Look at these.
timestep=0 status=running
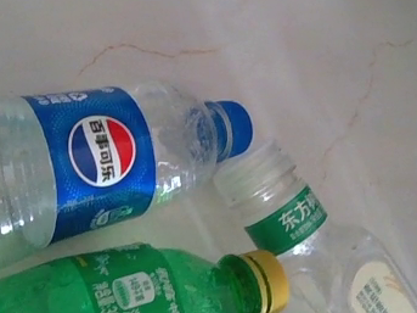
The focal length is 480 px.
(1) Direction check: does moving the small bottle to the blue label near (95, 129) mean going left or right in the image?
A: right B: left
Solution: B
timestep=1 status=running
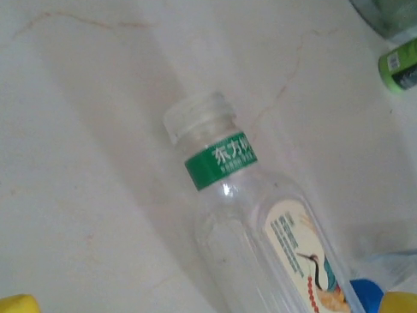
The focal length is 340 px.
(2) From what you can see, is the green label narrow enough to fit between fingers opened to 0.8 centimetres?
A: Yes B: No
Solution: B
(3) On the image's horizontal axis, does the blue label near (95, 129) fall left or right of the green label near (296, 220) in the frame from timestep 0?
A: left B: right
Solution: A
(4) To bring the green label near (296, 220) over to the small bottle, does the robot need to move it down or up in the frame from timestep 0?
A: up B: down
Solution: B
